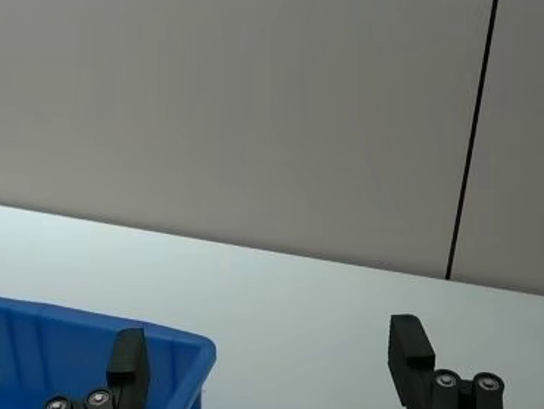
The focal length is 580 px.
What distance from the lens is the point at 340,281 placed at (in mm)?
562

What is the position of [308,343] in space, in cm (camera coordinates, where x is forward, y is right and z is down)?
(47.9, 2.9, 11.4)

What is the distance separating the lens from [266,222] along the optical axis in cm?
61.3

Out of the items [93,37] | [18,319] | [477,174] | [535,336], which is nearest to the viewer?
[18,319]

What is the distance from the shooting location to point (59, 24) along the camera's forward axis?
0.576 m

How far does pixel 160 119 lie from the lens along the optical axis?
1.946 feet

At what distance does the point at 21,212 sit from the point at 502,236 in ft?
1.720

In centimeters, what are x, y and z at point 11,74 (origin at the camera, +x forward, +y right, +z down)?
(61.2, -28.3, -14.1)

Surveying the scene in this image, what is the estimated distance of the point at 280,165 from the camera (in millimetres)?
582

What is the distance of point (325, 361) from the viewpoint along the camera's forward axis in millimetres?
460

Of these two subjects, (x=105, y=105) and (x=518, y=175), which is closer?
(x=518, y=175)

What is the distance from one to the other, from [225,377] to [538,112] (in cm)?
34.0

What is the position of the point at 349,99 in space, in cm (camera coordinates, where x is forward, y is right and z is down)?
(53.7, 7.1, -9.8)

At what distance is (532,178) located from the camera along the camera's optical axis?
0.522 m

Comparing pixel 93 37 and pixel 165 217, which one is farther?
pixel 165 217

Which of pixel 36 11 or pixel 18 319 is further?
pixel 36 11

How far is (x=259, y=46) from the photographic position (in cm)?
53.8

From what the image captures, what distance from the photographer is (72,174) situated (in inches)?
25.54

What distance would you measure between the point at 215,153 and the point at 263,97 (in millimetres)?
81

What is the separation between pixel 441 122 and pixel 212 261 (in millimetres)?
258

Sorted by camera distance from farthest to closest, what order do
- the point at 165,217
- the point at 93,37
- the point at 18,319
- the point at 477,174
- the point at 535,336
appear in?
the point at 165,217
the point at 93,37
the point at 477,174
the point at 535,336
the point at 18,319

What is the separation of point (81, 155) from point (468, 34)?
1.356 feet

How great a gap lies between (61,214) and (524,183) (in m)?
0.499
